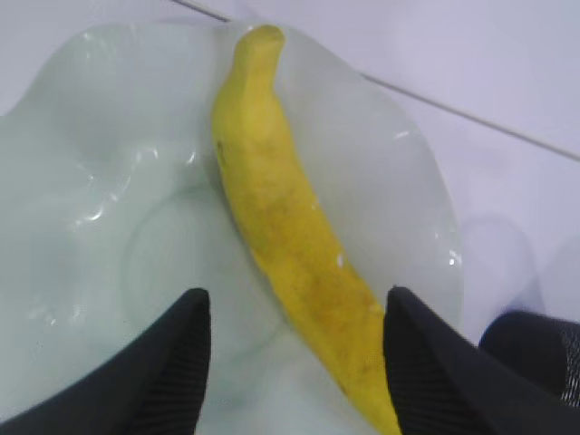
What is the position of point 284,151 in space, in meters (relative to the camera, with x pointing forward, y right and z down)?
(0.195, -0.003, -0.022)

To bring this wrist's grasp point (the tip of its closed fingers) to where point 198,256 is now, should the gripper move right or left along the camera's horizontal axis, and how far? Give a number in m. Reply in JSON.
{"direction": "left", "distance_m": 0.046}

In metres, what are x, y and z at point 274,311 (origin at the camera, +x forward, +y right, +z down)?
(0.229, -0.008, 0.056)

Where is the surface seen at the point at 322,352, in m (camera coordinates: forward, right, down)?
(0.197, 0.014, 0.066)

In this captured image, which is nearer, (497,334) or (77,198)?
(77,198)

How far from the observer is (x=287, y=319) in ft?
0.763

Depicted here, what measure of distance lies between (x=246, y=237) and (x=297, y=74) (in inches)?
3.08

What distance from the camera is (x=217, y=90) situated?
7.61 inches

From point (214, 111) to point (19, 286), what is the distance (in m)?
0.108

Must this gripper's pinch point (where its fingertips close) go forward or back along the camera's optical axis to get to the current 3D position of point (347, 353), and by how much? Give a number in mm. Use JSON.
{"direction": "forward", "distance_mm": 72}

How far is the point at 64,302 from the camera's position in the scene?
190mm

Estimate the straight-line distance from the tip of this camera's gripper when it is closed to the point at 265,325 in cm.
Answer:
11.2

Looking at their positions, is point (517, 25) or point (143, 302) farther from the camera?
point (517, 25)

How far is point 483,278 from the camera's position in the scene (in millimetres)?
296

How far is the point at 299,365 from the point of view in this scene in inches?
9.27

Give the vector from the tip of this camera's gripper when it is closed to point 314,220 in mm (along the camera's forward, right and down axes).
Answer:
(84, 9, -23)

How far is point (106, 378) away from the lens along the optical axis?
77 mm

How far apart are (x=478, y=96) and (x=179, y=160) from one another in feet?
0.672

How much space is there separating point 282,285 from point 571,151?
10.51 inches

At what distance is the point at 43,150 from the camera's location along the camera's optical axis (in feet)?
0.545

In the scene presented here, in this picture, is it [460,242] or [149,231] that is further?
[460,242]

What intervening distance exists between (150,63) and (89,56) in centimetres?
2.3

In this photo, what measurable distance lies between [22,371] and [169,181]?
0.323 ft

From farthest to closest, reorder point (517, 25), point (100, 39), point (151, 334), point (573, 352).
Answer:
point (517, 25)
point (573, 352)
point (100, 39)
point (151, 334)

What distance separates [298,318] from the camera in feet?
0.655

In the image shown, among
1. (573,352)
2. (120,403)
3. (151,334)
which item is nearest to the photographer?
(120,403)

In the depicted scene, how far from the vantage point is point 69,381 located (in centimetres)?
19.2
